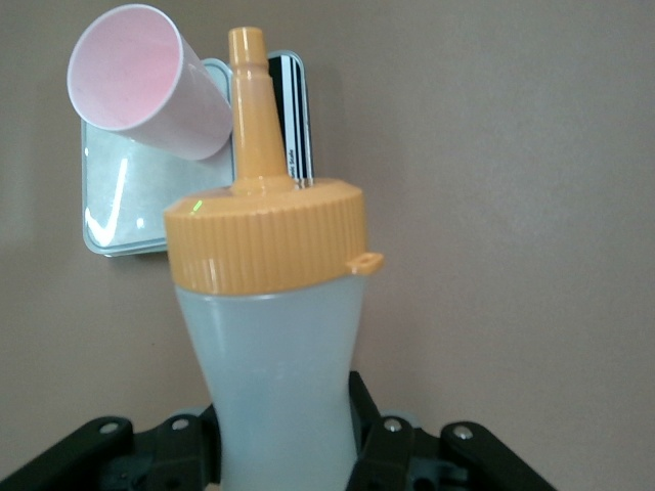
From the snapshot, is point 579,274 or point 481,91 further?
point 481,91

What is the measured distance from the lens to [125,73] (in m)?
0.254

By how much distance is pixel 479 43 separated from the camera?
29.0 centimetres

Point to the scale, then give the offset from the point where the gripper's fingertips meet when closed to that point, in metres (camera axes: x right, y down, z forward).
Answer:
(134, 194), offset (-0.148, -0.102, 0.156)

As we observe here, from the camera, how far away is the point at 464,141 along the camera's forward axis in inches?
11.28

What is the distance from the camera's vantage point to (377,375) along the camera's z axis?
0.946 feet

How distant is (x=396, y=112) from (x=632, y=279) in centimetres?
19.6

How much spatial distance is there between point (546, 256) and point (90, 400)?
397mm

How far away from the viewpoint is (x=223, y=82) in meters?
0.309

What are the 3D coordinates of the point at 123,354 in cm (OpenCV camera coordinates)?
(-18.5, 9.6, 35.1)

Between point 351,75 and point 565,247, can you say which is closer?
point 565,247

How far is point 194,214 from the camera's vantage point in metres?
0.098

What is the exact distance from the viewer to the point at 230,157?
0.985 ft

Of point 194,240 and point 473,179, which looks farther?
point 473,179

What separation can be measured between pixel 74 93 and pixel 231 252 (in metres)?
0.202

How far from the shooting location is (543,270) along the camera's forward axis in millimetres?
265

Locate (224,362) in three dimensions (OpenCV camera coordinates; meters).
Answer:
(-0.030, 0.032, 0.111)

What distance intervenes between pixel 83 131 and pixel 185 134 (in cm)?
15.4
